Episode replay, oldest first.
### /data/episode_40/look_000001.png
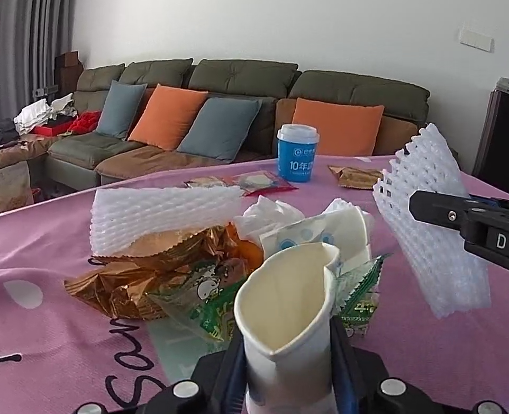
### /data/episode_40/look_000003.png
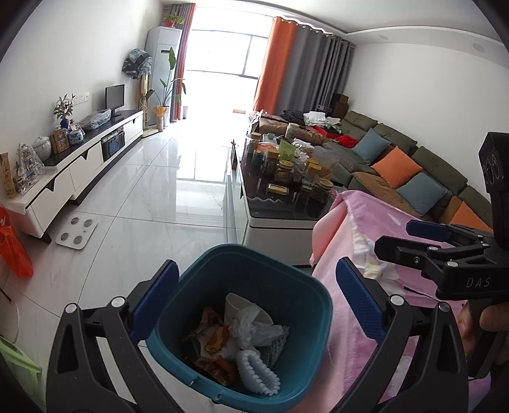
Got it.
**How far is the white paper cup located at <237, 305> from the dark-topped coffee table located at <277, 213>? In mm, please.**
540 millimeters

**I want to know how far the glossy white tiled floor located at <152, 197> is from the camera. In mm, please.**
1364 millimeters

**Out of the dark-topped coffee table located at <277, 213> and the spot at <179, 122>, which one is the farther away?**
The spot at <179, 122>

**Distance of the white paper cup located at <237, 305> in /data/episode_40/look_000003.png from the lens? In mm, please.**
305 millimeters

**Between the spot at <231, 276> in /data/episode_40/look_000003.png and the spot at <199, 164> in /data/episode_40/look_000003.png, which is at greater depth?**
The spot at <199, 164> in /data/episode_40/look_000003.png

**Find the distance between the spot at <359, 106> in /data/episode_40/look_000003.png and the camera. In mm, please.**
2712 millimeters

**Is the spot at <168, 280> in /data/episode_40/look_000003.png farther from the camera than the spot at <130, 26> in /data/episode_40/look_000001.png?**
No

